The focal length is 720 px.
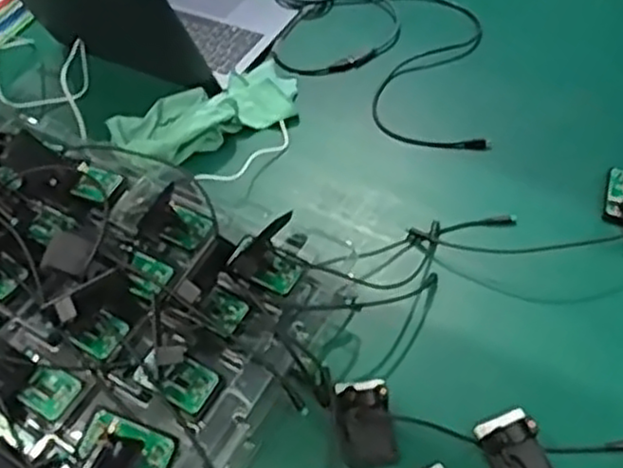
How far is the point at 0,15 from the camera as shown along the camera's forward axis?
1.125 metres

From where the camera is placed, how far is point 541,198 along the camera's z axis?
0.864 meters

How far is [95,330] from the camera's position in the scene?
701 millimetres

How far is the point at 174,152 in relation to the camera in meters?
0.918

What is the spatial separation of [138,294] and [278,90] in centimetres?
39.0

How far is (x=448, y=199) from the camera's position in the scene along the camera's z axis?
0.868 m

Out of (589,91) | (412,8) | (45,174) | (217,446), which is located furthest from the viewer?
(412,8)

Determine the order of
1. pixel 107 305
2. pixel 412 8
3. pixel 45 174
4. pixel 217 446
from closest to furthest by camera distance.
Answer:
1. pixel 217 446
2. pixel 107 305
3. pixel 45 174
4. pixel 412 8

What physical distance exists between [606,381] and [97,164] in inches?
24.03

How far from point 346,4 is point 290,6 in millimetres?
90

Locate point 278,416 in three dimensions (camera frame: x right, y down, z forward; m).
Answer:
(-0.031, 0.173, 0.698)

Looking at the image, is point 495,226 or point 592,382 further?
point 495,226

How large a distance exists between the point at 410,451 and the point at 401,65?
0.576m

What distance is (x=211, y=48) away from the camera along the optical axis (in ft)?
3.510

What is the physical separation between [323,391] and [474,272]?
0.221m

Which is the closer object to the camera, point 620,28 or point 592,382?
point 592,382

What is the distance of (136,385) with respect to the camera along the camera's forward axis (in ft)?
2.198

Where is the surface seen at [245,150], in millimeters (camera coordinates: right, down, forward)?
(-87, -110, 945)

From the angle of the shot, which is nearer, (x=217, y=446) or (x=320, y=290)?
(x=217, y=446)

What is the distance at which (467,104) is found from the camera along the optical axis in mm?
991

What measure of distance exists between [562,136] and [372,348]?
0.409 meters

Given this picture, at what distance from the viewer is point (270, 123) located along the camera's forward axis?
3.172 feet

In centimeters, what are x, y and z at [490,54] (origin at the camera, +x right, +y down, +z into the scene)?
(26.2, -26.2, 103.9)
